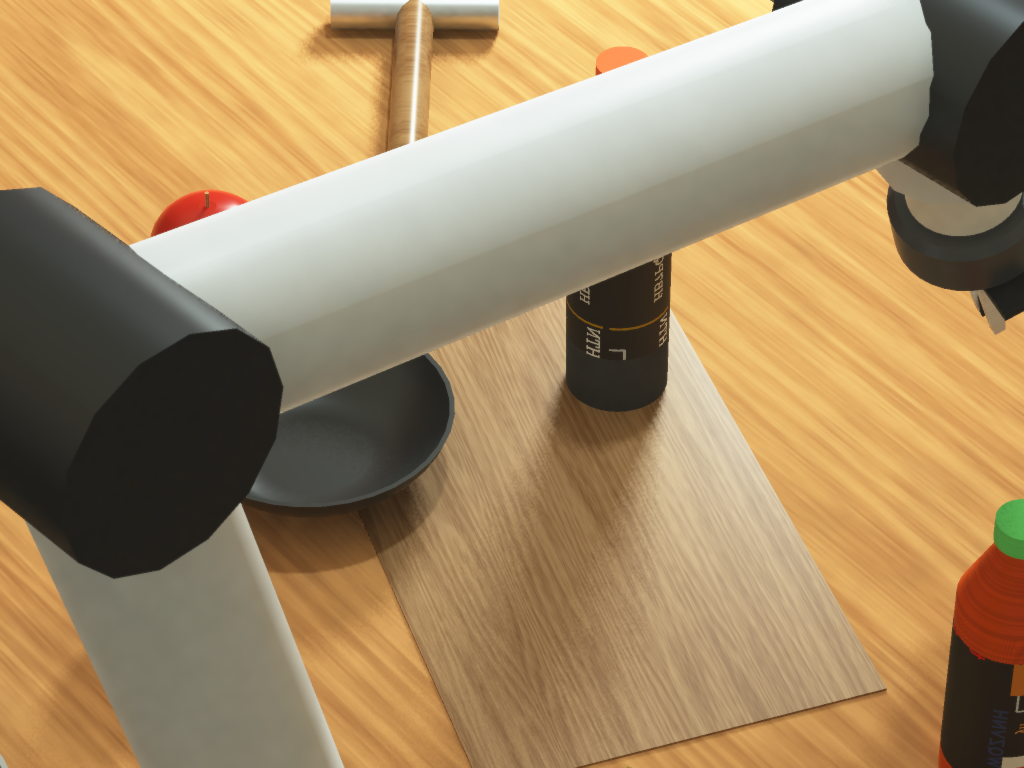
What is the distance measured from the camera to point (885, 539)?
2.096m

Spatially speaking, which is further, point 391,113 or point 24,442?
point 391,113

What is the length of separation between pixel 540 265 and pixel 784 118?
0.505 ft

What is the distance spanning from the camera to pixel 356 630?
6.707ft

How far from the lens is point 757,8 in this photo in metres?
2.474

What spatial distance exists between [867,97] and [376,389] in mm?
570

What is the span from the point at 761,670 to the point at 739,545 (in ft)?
0.319

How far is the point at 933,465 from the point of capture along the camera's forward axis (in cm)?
214.2

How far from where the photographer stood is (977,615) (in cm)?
187.0

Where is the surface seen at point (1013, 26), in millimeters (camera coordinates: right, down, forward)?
(227, -162, 1686)

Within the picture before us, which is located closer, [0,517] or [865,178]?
[0,517]

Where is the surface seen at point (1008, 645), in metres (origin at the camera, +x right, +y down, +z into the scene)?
(0.249, 0.131, 1.868)

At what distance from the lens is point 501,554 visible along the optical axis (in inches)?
82.14

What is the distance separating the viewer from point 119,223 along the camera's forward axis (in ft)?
7.573

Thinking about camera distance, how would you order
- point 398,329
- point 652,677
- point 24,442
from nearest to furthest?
point 24,442 < point 398,329 < point 652,677

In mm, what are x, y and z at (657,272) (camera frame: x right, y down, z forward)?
(83, -63, 2116)

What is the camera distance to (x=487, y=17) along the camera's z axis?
2438 mm

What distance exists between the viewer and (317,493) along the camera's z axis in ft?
6.948

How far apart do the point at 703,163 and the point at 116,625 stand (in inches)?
12.78

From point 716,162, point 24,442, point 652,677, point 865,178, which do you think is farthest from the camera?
point 865,178

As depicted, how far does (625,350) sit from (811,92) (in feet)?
1.675

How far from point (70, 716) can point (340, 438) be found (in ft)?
0.834

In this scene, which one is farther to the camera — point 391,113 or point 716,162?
point 391,113
